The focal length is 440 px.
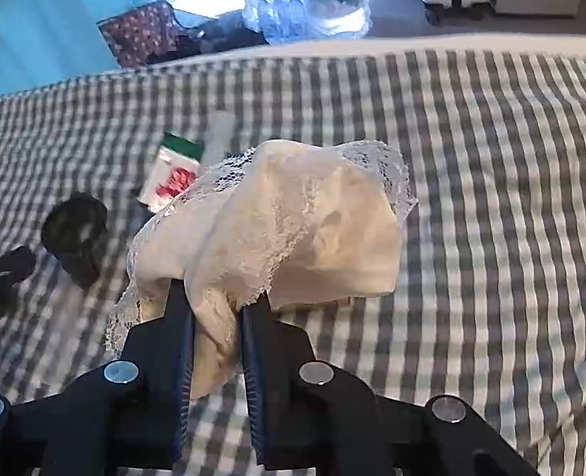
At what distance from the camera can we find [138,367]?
0.079m

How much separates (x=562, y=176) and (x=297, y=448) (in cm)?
31.2

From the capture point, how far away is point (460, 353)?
25.6cm

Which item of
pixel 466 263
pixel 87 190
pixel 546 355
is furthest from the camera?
pixel 87 190

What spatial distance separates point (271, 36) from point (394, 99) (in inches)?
50.98

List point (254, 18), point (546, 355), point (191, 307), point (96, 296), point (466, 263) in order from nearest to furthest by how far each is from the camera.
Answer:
point (191, 307)
point (546, 355)
point (466, 263)
point (96, 296)
point (254, 18)

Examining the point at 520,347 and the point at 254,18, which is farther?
the point at 254,18

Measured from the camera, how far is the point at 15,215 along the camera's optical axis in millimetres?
398

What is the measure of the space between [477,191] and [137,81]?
35.0cm

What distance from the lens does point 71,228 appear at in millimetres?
325

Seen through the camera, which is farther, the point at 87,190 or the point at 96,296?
the point at 87,190

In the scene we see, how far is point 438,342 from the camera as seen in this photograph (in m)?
0.261

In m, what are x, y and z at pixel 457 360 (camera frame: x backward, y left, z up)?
(-0.254, -0.104, -0.078)

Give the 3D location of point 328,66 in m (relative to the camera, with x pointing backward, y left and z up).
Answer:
(-0.383, -0.036, 0.157)

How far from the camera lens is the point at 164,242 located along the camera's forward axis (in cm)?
11.1

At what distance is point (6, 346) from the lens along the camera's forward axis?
311 millimetres

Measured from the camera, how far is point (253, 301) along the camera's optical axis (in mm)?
110

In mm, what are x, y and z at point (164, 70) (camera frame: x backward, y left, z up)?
(-436, 138, 182)

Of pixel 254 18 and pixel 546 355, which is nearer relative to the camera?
pixel 546 355

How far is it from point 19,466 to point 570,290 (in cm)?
31.2

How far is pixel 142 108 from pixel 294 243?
37.0 centimetres

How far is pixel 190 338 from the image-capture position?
0.314 ft

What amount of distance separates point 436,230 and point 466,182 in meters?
0.047
